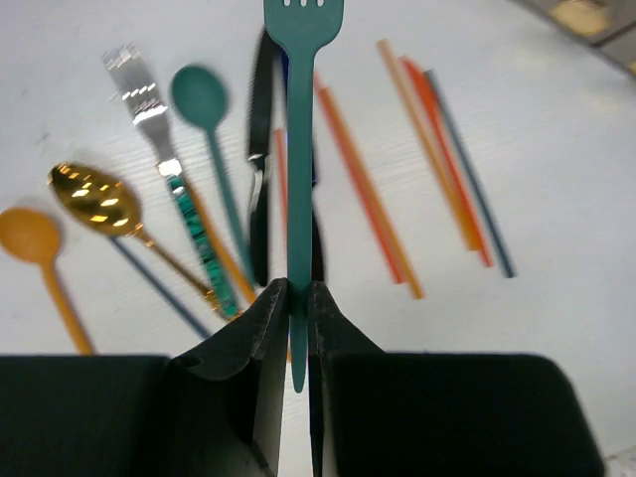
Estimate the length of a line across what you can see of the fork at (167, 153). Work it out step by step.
Physical size ≈ 21.0 cm
Endpoints: (118, 48), (234, 294)
Size in pixels = √((234 − 118)² + (294 − 48)²) = 272 px
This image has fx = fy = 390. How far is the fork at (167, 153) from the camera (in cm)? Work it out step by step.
Depth = focal length × physical size ÷ size in pixels = 390 × 21.0 ÷ 272 = 30.1 cm
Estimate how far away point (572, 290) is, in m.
0.339
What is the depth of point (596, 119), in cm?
33.3
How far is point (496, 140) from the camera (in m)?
0.326
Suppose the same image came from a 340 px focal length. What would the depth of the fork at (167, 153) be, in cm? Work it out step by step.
Depth = focal length × physical size ÷ size in pixels = 340 × 21.0 ÷ 272 = 26.2 cm
